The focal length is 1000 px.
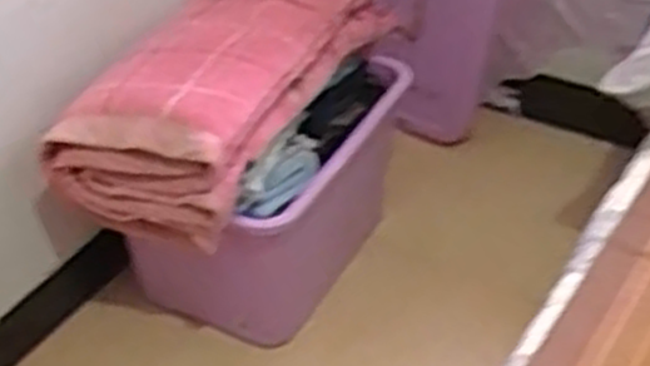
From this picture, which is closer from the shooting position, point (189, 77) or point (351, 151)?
point (189, 77)

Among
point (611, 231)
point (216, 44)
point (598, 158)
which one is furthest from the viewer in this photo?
point (598, 158)

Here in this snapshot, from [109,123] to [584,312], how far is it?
2.206 ft

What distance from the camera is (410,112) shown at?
85.59 inches

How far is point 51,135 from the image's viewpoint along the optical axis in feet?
4.626

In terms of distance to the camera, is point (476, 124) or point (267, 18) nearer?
point (267, 18)

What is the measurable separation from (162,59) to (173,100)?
0.107 meters

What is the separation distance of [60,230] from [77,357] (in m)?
0.230

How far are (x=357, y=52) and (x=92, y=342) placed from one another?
684mm

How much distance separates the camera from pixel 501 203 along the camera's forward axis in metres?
2.015

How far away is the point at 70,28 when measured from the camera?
1.542 meters

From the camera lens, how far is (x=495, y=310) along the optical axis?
176.0cm

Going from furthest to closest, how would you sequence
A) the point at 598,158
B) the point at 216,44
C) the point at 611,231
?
the point at 598,158, the point at 216,44, the point at 611,231

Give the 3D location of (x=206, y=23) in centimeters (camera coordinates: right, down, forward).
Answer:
(-18.8, -25.1, 156.6)

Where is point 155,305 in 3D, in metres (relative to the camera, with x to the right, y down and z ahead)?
(-0.322, 0.232, 1.875)

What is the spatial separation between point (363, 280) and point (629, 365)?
0.783m

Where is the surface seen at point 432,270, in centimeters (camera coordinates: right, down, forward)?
(19.9, 16.2, 187.4)

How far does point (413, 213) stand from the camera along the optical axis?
199.4 cm

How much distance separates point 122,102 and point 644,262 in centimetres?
73.2

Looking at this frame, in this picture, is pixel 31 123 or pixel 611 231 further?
pixel 31 123

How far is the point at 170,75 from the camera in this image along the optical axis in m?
1.405

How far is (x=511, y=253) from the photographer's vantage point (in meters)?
1.890

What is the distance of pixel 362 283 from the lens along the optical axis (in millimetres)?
1831
